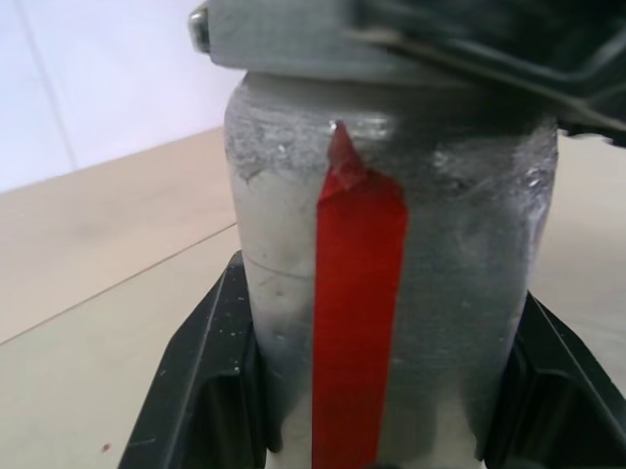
Q: The point at (179, 352) — depth (mm)? Just the number.
A: 63
Q: What is the distance between the camera and the point at (455, 415) (mm)? Just the number.
A: 62
Q: Depth to the point at (189, 349), please. [mm] Just the number.
A: 63
Q: what is the distance from camera to the point at (59, 58) minus the distance to the point at (379, 0)
[mm] Just the number.
A: 507
Q: What's the distance to the point at (250, 315) from the camera position (mm)? Just the number.
A: 68
Q: Estimate depth: the point at (200, 317). [mm] Just the number.
A: 69
